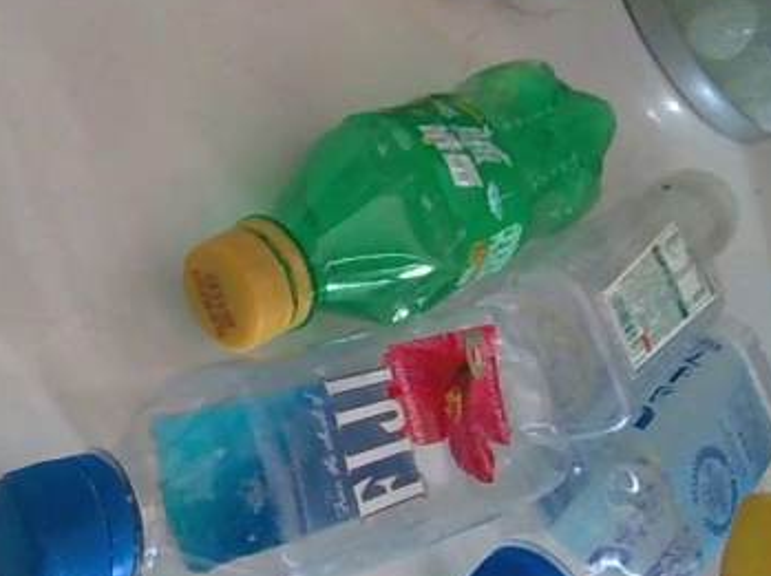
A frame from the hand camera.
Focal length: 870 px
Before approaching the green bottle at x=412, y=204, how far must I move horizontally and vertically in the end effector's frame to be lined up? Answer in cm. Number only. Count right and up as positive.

(+3.4, -2.5)

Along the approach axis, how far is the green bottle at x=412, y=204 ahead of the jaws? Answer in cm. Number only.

14.2

